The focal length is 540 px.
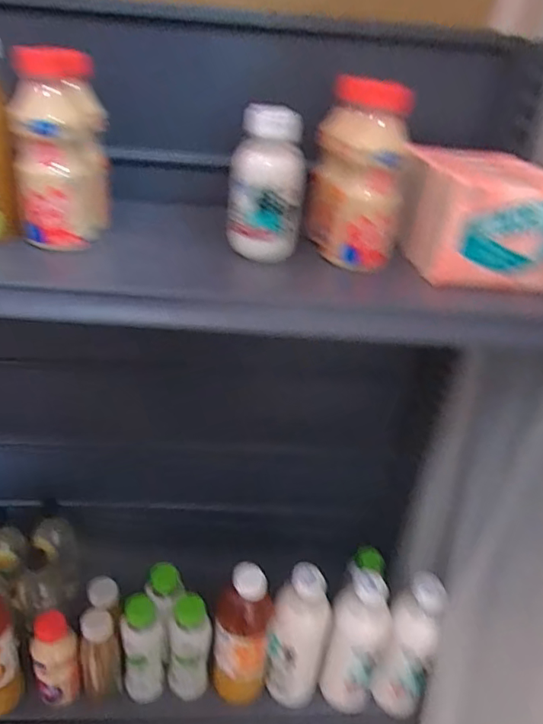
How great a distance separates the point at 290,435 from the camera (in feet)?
3.03

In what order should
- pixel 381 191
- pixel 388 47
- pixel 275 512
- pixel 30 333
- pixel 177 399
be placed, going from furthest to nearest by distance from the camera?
pixel 275 512 → pixel 177 399 → pixel 30 333 → pixel 388 47 → pixel 381 191

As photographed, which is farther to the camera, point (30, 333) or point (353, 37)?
point (30, 333)

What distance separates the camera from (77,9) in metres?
0.60

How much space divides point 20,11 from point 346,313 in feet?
1.47

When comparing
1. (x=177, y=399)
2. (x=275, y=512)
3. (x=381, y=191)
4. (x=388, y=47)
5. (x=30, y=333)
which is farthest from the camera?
(x=275, y=512)

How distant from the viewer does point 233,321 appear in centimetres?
45.3

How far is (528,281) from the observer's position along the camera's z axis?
52.4 centimetres

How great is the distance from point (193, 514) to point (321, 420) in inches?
12.84

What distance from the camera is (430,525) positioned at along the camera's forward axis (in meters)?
0.87

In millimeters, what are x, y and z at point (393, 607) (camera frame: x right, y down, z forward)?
(174, 352, 756)

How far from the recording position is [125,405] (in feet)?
2.84

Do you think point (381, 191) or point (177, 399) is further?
point (177, 399)

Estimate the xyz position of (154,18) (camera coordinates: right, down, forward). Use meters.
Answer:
(-0.130, -0.379, 0.612)

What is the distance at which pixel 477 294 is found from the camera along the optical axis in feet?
1.73

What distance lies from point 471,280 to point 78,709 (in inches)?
31.87

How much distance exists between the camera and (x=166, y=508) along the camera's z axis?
1.00 metres

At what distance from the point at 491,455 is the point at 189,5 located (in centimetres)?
63.2

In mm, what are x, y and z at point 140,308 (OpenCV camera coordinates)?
(-107, -43, 438)

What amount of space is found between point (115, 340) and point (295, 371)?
0.29 meters

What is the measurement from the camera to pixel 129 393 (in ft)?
2.81

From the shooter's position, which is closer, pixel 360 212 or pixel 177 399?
pixel 360 212

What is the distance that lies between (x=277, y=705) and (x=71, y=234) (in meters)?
0.74
